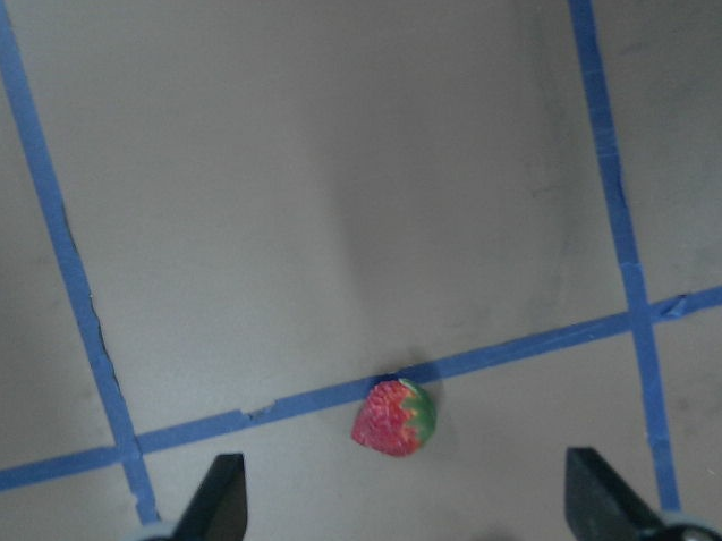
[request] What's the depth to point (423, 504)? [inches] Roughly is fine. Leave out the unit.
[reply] 10
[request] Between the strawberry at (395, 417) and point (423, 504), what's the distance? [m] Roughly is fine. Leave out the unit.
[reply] 0.06
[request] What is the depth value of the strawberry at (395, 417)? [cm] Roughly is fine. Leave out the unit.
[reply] 22
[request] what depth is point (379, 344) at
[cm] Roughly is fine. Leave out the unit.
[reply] 24
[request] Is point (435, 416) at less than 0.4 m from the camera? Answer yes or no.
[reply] yes
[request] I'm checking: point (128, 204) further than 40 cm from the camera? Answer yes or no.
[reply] no
